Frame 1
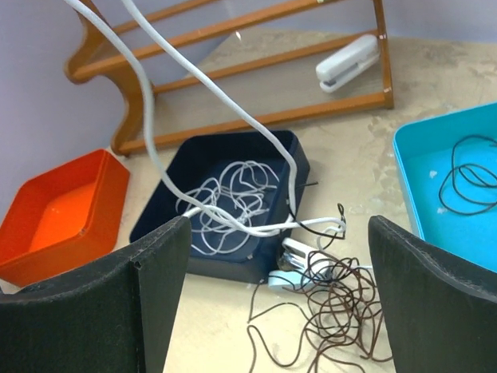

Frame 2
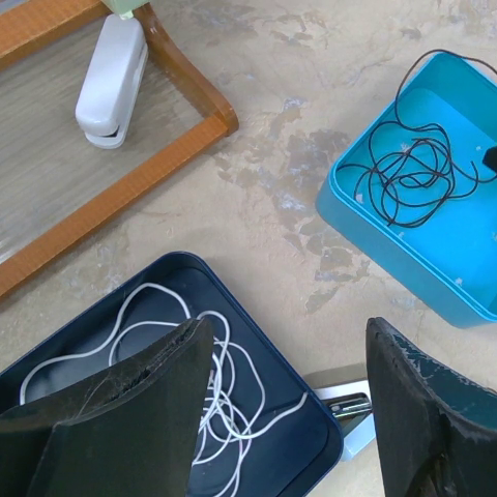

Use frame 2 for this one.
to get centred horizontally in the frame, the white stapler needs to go right.
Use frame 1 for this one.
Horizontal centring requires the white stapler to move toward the left.
